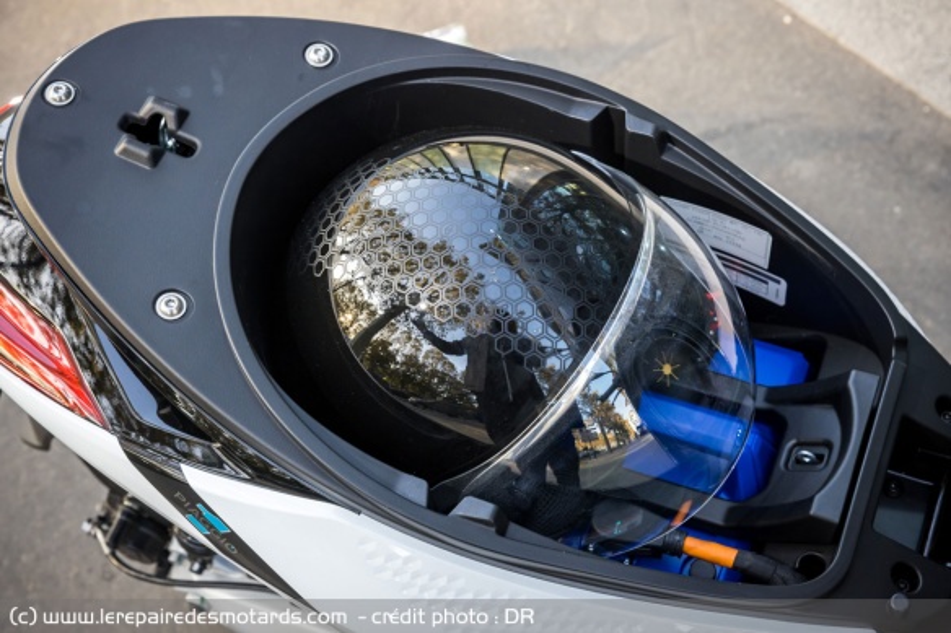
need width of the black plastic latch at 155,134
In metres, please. 0.042 metres
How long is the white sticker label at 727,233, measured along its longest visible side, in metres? 0.083 metres
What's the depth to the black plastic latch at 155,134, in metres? 1.144 metres
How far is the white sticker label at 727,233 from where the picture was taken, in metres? 1.204 metres
